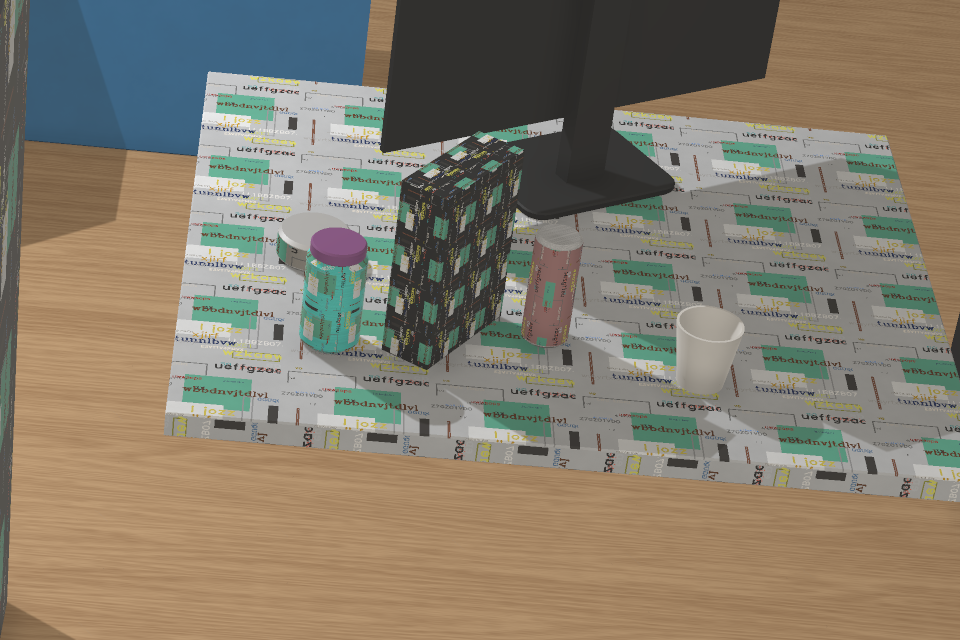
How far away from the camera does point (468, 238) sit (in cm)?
305.5

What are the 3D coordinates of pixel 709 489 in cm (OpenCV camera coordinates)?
(36.5, 26.9, 452.5)

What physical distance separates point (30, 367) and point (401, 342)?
1624 mm

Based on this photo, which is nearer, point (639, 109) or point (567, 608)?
point (567, 608)

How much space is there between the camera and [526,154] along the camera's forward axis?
3511 millimetres

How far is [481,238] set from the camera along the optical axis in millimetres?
3083

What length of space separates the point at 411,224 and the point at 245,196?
401mm

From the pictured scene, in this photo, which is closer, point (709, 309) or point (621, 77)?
point (709, 309)

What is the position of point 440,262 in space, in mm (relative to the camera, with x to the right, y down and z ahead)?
(-42, -61, 3020)

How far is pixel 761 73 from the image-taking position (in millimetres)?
3586

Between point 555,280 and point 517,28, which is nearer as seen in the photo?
point 555,280

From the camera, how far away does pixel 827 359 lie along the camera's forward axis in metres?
3.210

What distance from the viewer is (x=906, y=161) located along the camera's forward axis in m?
5.547

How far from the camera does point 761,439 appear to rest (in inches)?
120.36

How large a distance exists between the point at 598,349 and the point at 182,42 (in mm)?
2111

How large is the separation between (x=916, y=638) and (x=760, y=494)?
0.394m

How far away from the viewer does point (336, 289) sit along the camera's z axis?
3048 millimetres

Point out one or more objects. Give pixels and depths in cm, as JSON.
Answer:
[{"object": "monitor", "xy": [565, 76], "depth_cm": 340.6}, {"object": "cup", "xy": [706, 347], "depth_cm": 307.4}]
